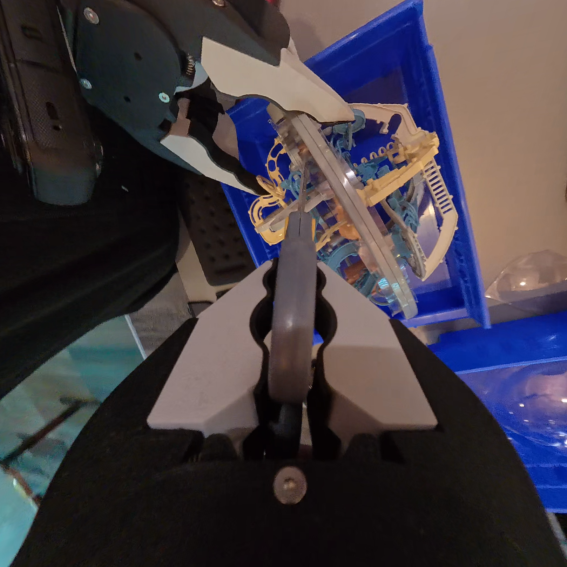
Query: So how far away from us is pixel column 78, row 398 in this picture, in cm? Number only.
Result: 276.7
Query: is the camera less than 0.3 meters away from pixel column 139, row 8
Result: Yes
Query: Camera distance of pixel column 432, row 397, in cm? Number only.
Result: 6.7
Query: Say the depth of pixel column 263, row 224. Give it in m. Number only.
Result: 0.258
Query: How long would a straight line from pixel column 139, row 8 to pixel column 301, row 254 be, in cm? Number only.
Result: 14.1
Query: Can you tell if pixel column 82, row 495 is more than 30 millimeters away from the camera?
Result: Yes
